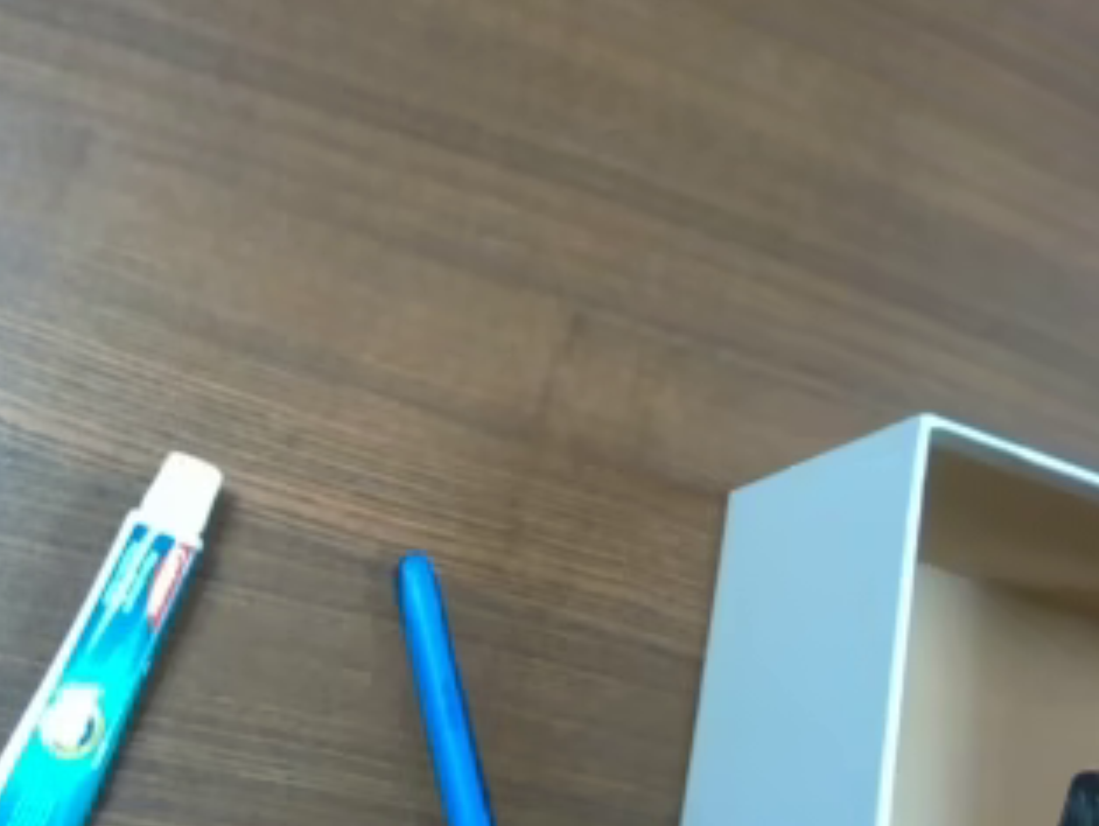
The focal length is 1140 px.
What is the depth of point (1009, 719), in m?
0.402
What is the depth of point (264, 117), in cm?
37.0
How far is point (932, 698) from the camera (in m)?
0.394
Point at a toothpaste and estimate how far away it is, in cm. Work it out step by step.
Position in the image: (26, 820)
Edges: (28, 709), (116, 744)
Apparent span = sqrt((116 - 28)^2 + (744 - 709)^2) = 95 px
Actual span ≈ 2.4 cm
Depth = focal length * actual span / apparent span = 1140 * 2.4 / 95 = 28.8 cm
